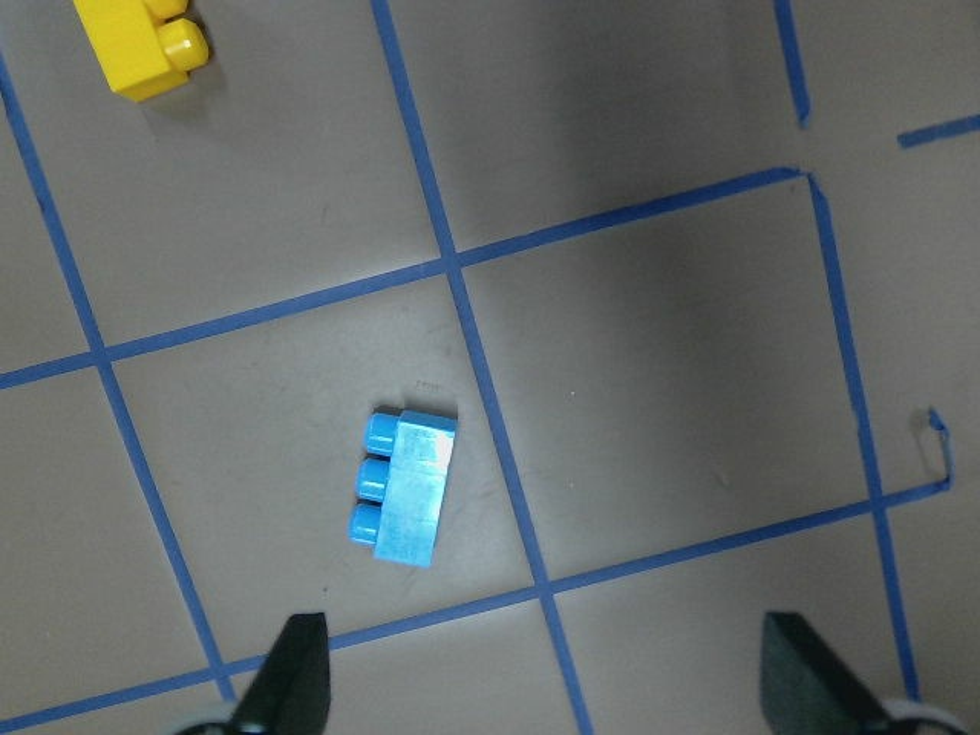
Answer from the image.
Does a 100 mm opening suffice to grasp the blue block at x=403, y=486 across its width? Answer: Yep
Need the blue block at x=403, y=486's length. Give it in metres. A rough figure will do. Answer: Somewhere around 0.10 m.
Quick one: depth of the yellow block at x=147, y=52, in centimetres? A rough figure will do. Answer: About 39 cm from the camera.
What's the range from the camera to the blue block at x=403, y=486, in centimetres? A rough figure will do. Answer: Close to 45 cm.
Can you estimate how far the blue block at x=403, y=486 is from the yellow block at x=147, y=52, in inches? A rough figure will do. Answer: About 11 in.
